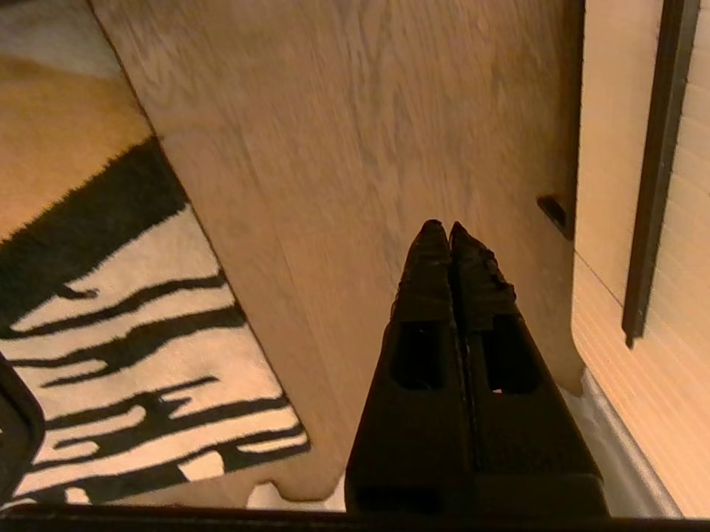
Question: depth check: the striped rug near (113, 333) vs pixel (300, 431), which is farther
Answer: pixel (300, 431)

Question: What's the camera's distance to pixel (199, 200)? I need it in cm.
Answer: 59.4

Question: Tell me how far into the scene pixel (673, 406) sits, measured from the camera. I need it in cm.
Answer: 38.5

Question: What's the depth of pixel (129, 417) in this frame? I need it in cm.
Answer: 76.4

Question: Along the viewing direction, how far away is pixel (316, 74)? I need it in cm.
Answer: 52.9

